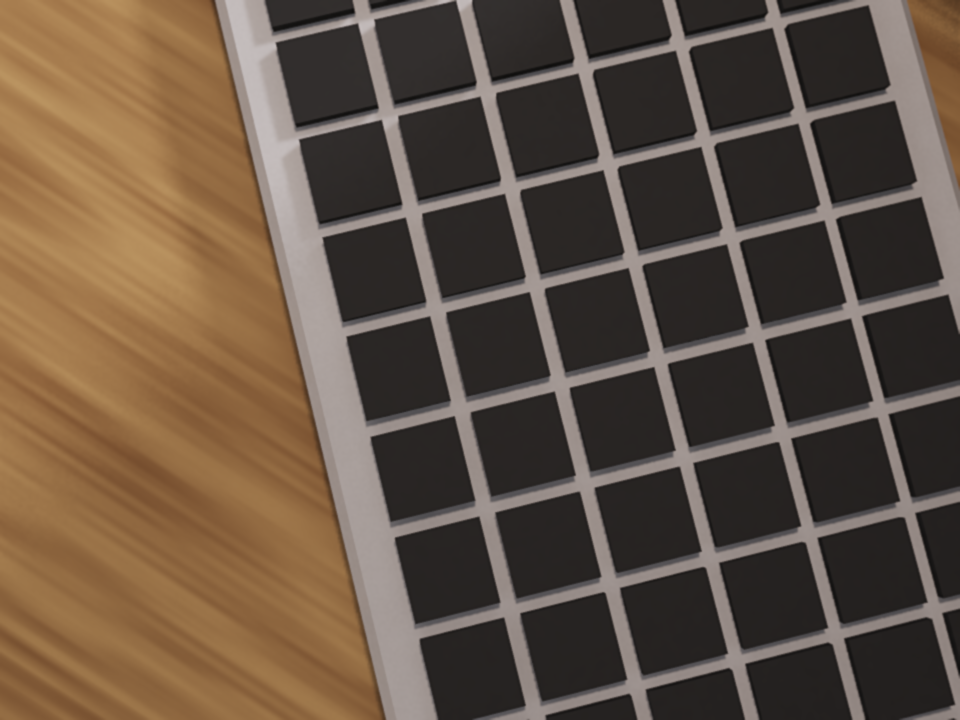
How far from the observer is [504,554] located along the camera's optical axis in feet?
0.782

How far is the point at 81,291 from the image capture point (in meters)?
0.254

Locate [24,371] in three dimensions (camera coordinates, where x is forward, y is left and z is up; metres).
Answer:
(0.253, 0.089, -0.002)

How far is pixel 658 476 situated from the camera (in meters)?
0.237

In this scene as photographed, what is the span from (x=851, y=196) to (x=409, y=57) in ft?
0.285

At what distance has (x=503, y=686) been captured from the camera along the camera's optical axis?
0.234 metres

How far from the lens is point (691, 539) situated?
23.6 cm

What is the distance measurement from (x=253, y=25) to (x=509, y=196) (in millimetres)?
59

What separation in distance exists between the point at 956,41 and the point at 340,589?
6.53 inches

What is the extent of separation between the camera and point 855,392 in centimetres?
23.9

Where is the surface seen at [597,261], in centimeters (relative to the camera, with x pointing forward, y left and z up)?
(24.3, -2.2, 1.9)

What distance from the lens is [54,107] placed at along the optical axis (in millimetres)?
257

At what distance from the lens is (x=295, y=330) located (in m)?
0.242

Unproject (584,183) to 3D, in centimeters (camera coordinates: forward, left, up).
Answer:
(24.1, -2.0, 3.3)

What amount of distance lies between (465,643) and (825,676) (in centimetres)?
6.6

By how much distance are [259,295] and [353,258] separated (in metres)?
0.026

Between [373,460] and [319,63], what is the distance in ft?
0.246

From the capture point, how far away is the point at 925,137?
0.809 ft
